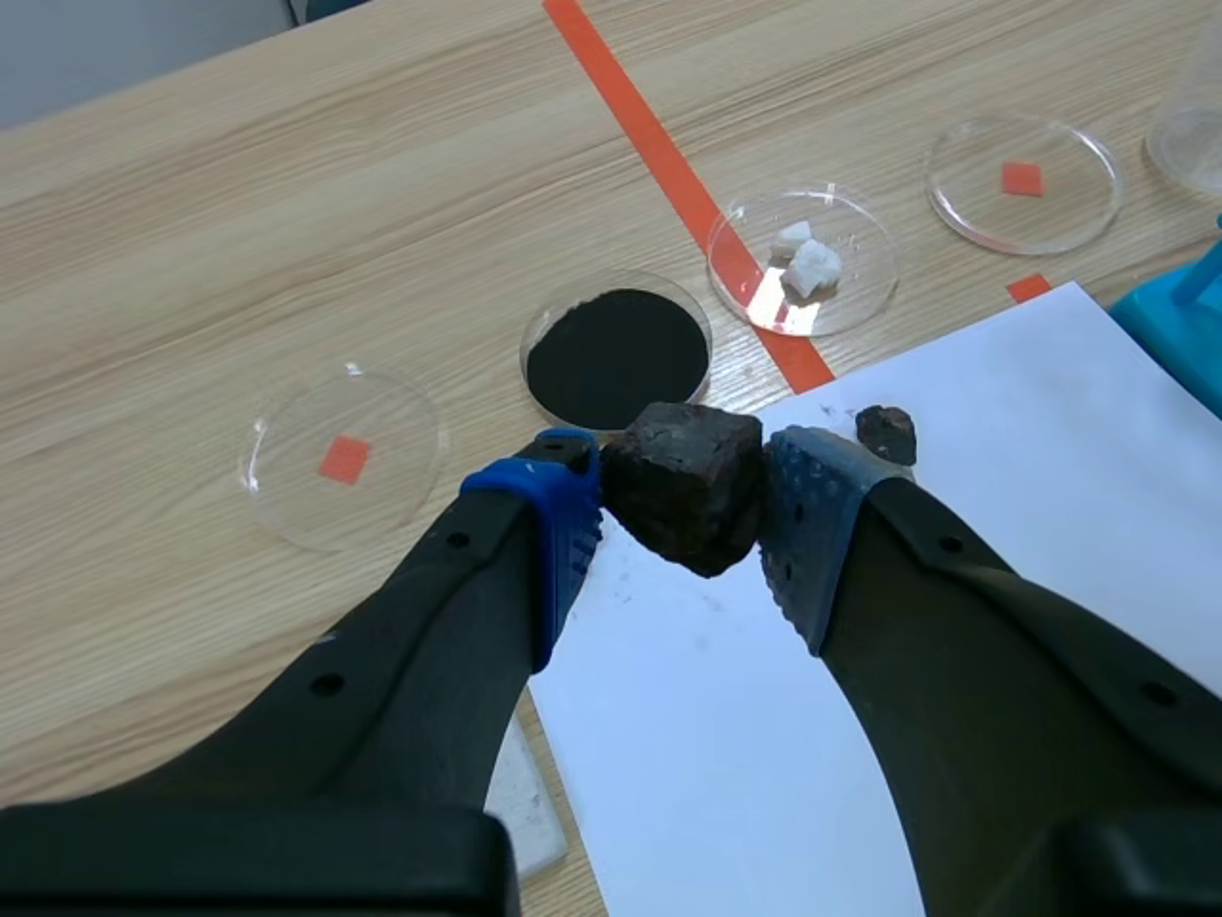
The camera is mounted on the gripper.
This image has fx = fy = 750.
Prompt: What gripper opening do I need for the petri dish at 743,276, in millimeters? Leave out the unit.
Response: 89

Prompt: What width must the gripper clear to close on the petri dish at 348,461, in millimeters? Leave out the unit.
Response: 92

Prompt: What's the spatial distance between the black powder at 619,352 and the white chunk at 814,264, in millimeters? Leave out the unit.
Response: 99

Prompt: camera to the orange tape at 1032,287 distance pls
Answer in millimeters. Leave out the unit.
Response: 349

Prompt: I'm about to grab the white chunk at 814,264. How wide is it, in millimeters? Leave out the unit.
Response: 27

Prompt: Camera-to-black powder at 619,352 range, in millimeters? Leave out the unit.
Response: 349

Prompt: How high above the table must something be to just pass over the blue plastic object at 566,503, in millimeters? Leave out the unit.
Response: 182

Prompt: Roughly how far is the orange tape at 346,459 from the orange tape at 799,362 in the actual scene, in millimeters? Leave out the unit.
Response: 210

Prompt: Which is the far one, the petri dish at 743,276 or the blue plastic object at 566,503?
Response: petri dish

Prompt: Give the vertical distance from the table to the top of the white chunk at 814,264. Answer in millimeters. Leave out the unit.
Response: 16

